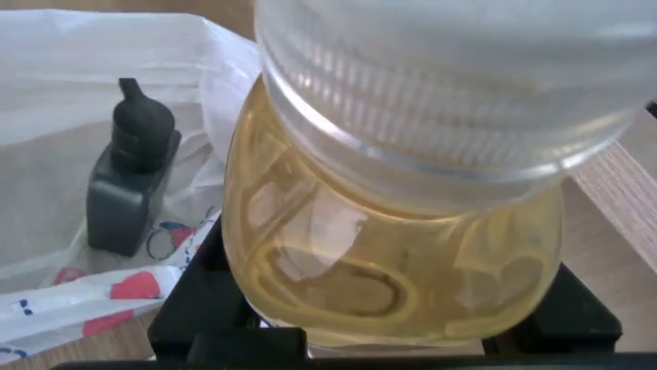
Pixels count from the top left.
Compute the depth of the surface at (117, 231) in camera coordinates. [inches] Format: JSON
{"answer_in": 8.8}
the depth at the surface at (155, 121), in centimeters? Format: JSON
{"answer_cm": 18.4}
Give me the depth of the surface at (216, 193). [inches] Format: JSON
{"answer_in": 13.0}
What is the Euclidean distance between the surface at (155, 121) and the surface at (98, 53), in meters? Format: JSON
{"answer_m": 0.099}
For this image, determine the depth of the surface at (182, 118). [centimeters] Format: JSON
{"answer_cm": 31.4}
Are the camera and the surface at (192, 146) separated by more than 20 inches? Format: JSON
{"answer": false}
